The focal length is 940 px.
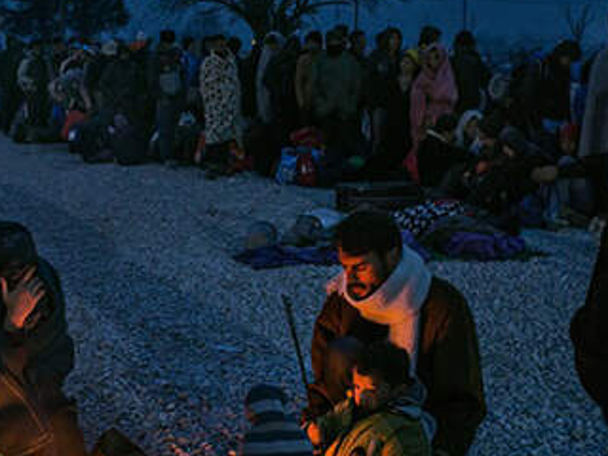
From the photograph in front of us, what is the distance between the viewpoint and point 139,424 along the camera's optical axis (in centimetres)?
444

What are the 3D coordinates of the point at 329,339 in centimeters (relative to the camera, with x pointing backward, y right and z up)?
(-379, 10, -44)

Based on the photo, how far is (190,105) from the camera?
1391cm

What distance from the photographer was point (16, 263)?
342 cm

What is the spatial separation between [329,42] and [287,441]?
34.2 ft

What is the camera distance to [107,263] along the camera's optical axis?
25.5 ft

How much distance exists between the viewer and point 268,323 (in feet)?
20.2

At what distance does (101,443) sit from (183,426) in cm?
92

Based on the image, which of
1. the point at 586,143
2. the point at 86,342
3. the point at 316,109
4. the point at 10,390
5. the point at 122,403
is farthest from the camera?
the point at 316,109

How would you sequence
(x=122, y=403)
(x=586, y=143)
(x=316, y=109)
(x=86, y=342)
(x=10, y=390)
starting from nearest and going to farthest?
(x=10, y=390) → (x=122, y=403) → (x=86, y=342) → (x=586, y=143) → (x=316, y=109)

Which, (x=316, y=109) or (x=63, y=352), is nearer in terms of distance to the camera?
(x=63, y=352)

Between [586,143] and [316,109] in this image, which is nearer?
[586,143]

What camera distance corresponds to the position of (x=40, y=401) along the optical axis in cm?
364

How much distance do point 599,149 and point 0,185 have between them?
7.07 metres

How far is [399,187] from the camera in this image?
943cm

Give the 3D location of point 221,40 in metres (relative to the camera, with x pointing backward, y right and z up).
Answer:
(-12.93, -1.14, 2.58)

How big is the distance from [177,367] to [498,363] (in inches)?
71.7

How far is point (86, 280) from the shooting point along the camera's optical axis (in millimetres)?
7210

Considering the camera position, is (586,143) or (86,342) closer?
(86,342)

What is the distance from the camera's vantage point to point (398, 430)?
3271 millimetres

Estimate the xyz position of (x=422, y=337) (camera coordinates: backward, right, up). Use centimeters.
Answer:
(-359, 44, -41)

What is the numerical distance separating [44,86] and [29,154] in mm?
2471

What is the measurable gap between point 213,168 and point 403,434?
9.59 meters
